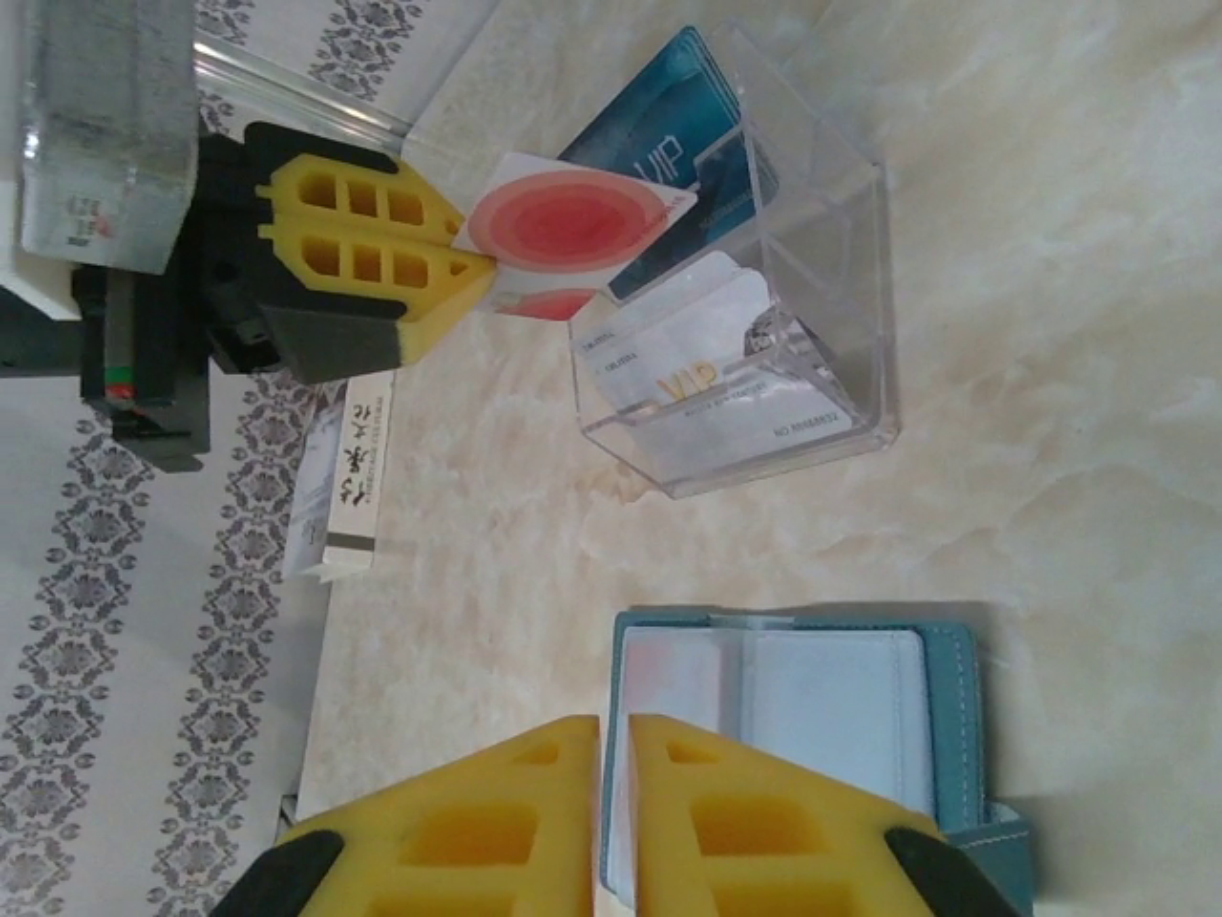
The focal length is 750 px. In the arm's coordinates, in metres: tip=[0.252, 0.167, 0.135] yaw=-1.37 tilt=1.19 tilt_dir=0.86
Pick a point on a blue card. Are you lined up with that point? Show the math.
Blue card: pixel (659, 132)
Where the gripper would land, going straight down: (1111, 749)
Error right in the picture ≈ -0.065 m
Error up in the picture ≈ 0.189 m
Picture right, in the arm's axes = (cos(yaw), sin(yaw)) = (cos(-1.37), sin(-1.37)) = (0.199, -0.980)
Picture up, in the arm's axes = (-sin(yaw), cos(yaw)) = (0.980, 0.199)
Move = error right × picture right + error up × picture up = -0.065 × (0.199, -0.980) + 0.189 × (0.980, 0.199) = (0.172, 0.101) m
Goal = tip + move = (0.252, 0.167) + (0.172, 0.101) = (0.424, 0.268) m
Distance to move = √(0.172² + 0.101²) = 0.199 m
Lined up (within 0.02 m)? 0.199 ≥ 0.02, so no
